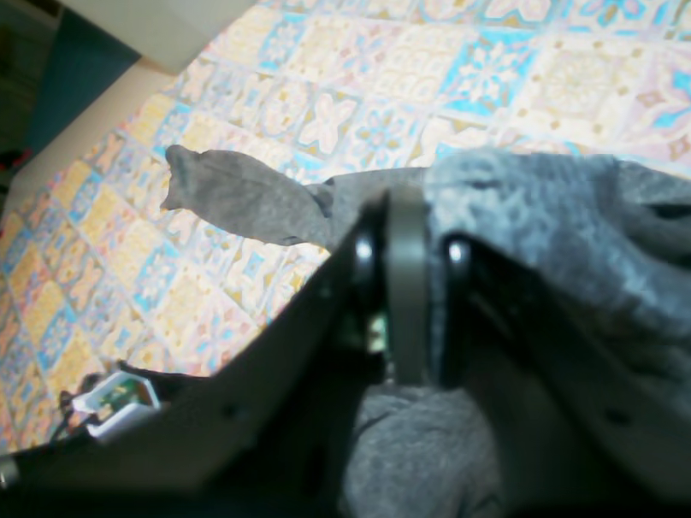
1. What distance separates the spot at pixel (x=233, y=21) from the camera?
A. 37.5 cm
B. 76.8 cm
B
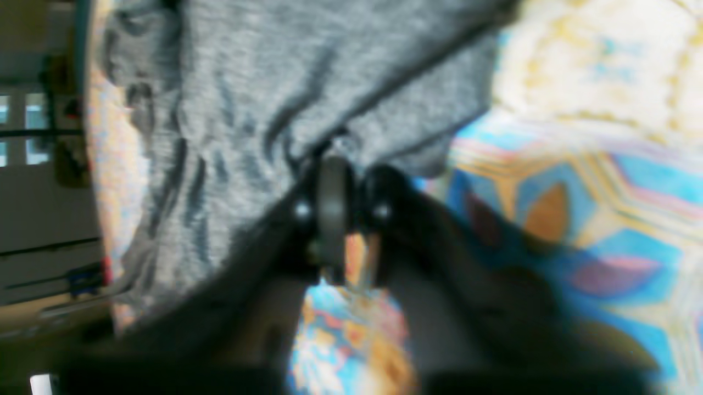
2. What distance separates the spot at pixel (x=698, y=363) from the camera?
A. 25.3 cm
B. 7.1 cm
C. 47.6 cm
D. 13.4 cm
B
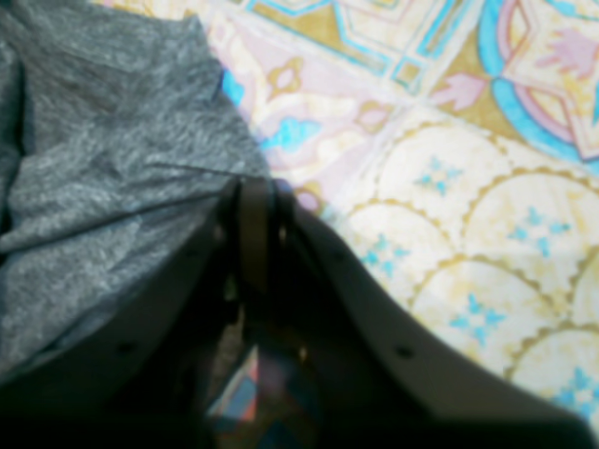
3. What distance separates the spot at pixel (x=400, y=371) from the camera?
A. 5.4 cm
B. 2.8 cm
A
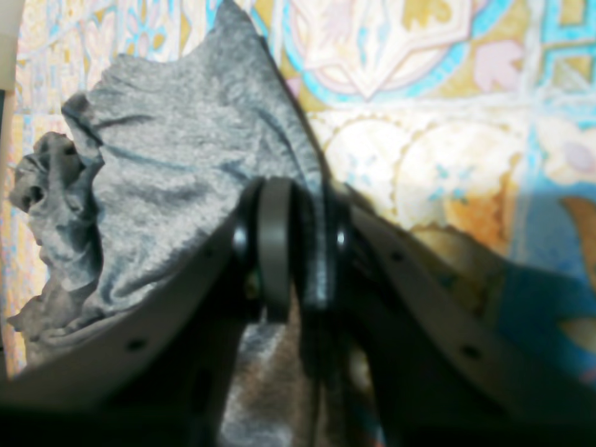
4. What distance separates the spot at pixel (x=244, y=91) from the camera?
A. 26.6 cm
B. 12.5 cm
B
